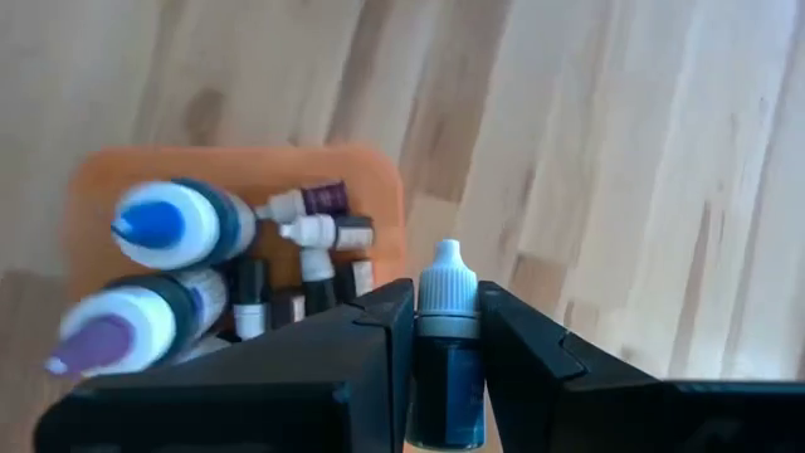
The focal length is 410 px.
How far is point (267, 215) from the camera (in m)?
0.22
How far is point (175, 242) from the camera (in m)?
0.13
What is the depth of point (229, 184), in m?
0.22
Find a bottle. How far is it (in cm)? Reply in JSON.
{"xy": [445, 410], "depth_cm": 8.7}
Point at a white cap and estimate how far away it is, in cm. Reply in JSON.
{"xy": [448, 281], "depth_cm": 9.4}
